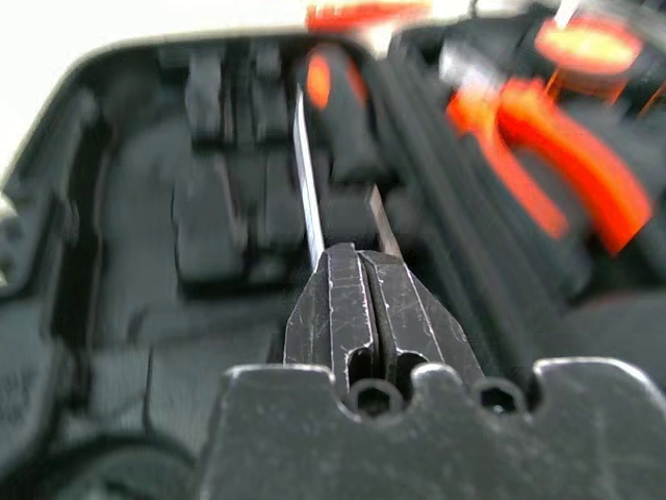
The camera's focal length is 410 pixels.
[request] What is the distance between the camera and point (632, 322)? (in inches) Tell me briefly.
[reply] Roughly 4.6 inches.
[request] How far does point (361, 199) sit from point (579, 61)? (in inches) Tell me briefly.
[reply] 5.4 inches
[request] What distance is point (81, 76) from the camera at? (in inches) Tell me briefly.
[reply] I'd say 7.1 inches.
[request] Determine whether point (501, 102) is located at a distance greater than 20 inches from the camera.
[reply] No
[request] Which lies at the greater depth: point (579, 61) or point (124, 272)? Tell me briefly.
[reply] Farther: point (579, 61)
